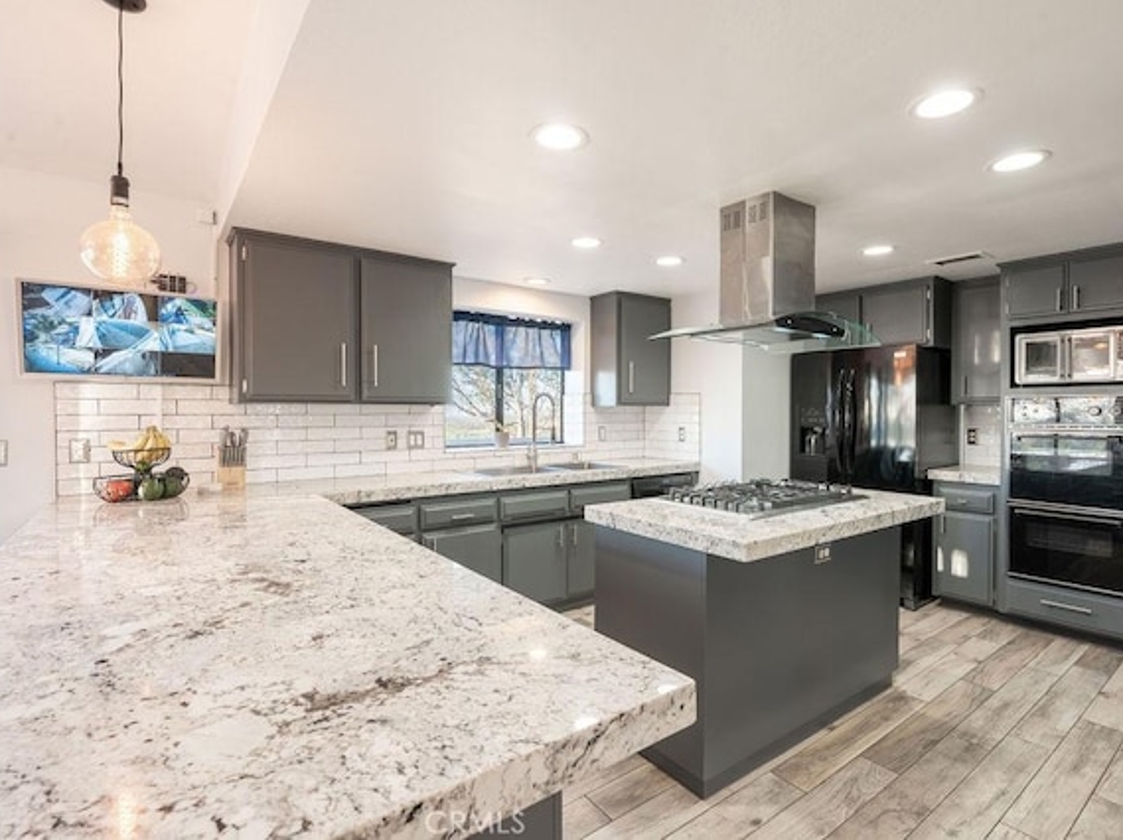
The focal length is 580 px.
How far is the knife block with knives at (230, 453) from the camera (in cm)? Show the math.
Edge pixels: (232, 427), (229, 488)
True size: about 30.7 cm
Apparent size = sqrt((232 - 229)^2 + (488 - 427)^2) = 61 px
Depth = focal length * true size / apparent size = 580 * 30.7 / 61 = 291.9 cm
